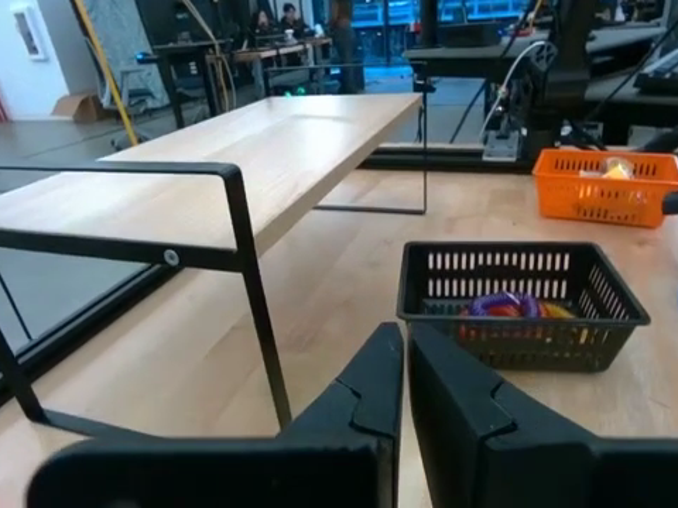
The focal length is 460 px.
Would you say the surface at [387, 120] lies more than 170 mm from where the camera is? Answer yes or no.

yes

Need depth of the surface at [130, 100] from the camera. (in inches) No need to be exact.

It's roughly 152 in from the lens.

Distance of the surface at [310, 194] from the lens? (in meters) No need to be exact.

The surface at [310, 194] sits about 0.26 m away.

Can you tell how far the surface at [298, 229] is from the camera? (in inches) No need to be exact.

About 23 in from the camera.

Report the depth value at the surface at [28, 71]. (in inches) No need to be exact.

Depth: 173 in.

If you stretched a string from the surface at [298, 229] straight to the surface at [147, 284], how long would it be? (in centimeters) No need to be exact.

That's roughly 19 cm.

